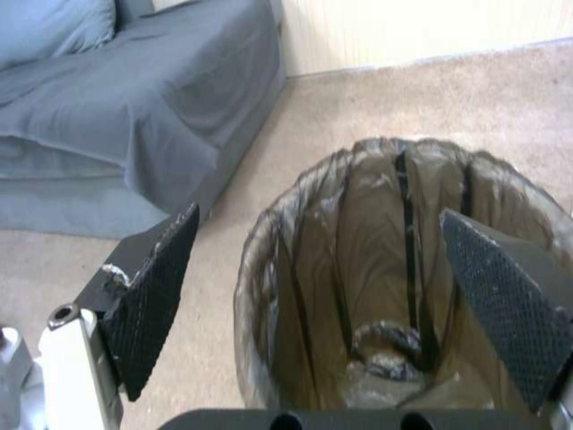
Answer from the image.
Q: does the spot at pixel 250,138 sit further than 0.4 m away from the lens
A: Yes.
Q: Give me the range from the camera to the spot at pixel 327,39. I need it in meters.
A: I'd estimate 1.121 m.
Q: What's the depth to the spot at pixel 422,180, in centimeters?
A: Estimated at 28.4 cm.
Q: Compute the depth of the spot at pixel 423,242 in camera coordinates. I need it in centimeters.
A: Close to 31.4 cm.
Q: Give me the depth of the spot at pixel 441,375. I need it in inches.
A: Roughly 14.2 in.
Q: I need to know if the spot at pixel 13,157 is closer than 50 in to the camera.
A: Yes.
